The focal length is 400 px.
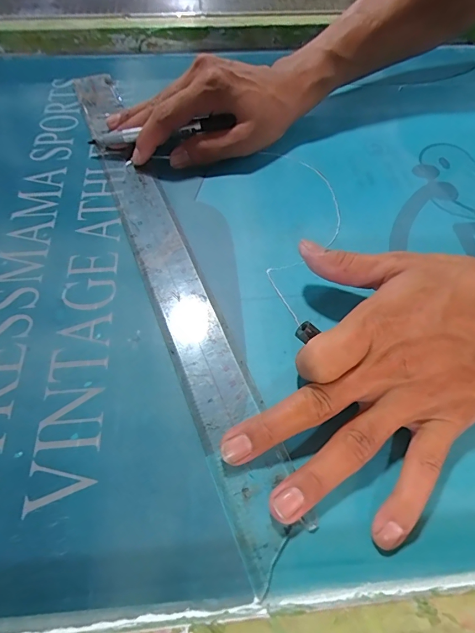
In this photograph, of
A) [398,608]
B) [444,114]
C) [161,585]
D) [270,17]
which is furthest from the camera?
[270,17]

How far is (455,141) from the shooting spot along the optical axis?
365 millimetres

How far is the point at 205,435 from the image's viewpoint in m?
0.22

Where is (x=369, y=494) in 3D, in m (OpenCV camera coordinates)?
(0.068, 0.091, 0.202)

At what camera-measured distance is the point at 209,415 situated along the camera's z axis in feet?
0.73

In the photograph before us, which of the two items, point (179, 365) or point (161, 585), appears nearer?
point (161, 585)

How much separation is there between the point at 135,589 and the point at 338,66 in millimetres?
399

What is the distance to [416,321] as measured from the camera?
208 mm

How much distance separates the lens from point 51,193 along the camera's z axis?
32.5cm

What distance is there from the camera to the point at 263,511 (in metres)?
0.20

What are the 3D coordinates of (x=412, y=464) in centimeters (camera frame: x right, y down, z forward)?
(8.7, 7.4, 19.7)

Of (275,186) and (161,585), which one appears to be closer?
(161,585)

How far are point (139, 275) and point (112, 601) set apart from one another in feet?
0.61

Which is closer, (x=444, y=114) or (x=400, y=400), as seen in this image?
(x=400, y=400)

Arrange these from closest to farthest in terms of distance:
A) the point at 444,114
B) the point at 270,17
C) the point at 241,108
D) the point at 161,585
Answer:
the point at 161,585
the point at 241,108
the point at 444,114
the point at 270,17

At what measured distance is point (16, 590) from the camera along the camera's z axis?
177 mm

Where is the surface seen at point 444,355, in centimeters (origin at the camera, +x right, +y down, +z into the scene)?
(10.6, 2.0, 20.3)

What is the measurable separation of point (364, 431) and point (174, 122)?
0.868 feet

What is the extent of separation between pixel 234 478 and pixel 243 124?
267mm

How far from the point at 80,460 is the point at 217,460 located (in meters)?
0.07

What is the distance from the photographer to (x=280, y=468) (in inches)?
8.16

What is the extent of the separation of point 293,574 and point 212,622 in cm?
4.6

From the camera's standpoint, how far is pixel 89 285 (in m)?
0.27
